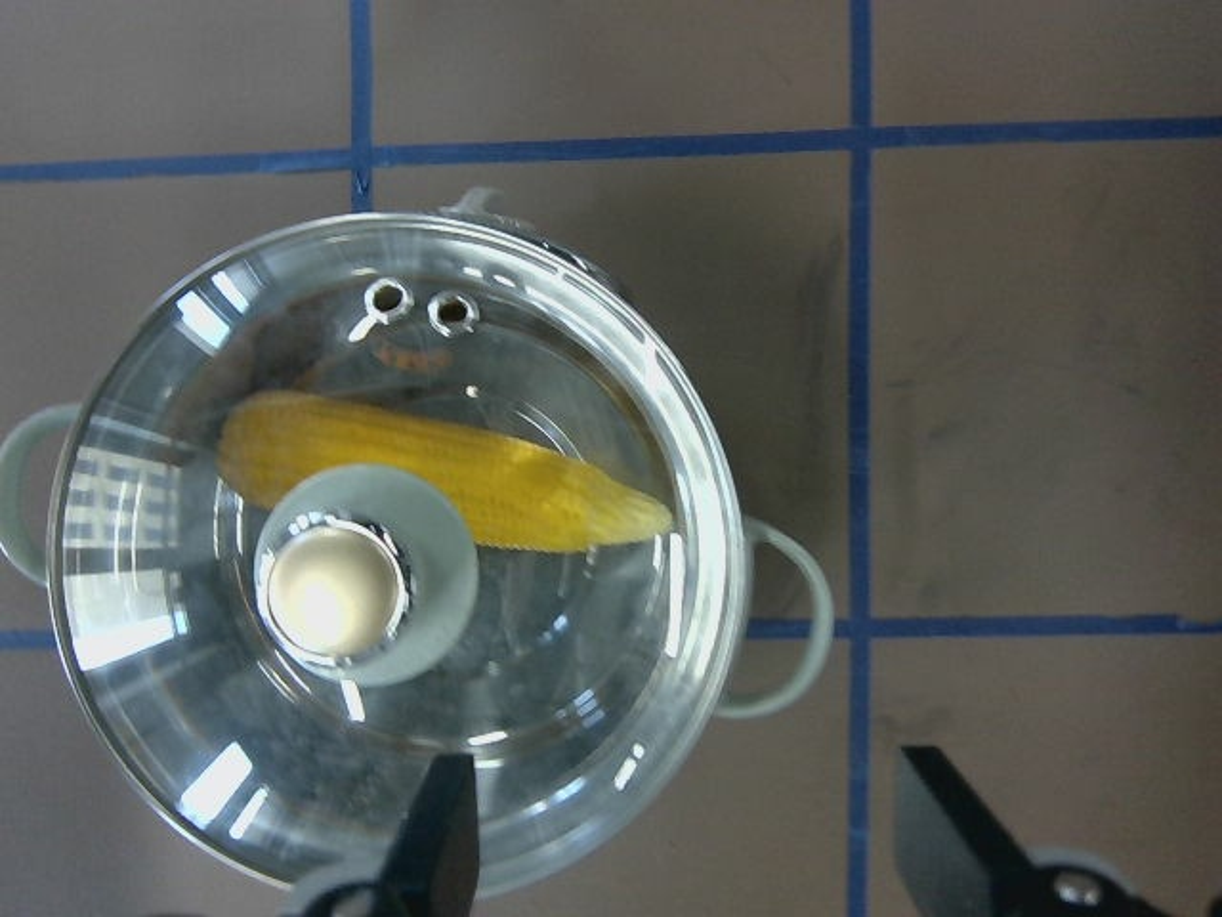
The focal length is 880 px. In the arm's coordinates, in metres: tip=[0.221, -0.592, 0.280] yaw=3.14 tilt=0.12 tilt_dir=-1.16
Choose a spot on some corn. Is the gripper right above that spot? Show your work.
Corn: pixel (527, 497)
Where the gripper would land: (673, 634)
Offset right in the image ≈ -0.055 m
Offset up in the image ≈ 0.048 m
Image right, in the arm's axes = (cos(yaw), sin(yaw)) = (cos(3.14), sin(3.14)) = (-1.000, 0.002)
Image up, in the arm's axes = (-sin(yaw), cos(yaw)) = (-0.002, -1.000)
Move = offset right × image right + offset up × image up = -0.055 × (-1.000, 0.002) + 0.048 × (-0.002, -1.000) = (0.055, -0.048) m
Goal = tip + move = (0.221, -0.592) + (0.055, -0.048) = (0.276, -0.640) m
Distance to move = √(0.055² + (-0.048)²) = 0.073 m
Lined up (within 0.02 m)? 0.073 ≥ 0.02, so no
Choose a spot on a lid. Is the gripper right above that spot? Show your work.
Lid: pixel (396, 511)
Where the gripper would land: (673, 634)
Offset right in the image ≈ -0.080 m
Offset up in the image ≈ 0.047 m
Image right, in the arm's axes = (cos(yaw), sin(yaw)) = (cos(3.14), sin(3.14)) = (-1.000, 0.002)
Image up, in the arm's axes = (-sin(yaw), cos(yaw)) = (-0.002, -1.000)
Move = offset right × image right + offset up × image up = -0.080 × (-1.000, 0.002) + 0.047 × (-0.002, -1.000) = (0.080, -0.047) m
Goal = tip + move = (0.221, -0.592) + (0.080, -0.047) = (0.301, -0.639) m
Distance to move = √(0.080² + (-0.047)²) = 0.093 m
Lined up (within 0.02 m)? 0.093 ≥ 0.02, so no
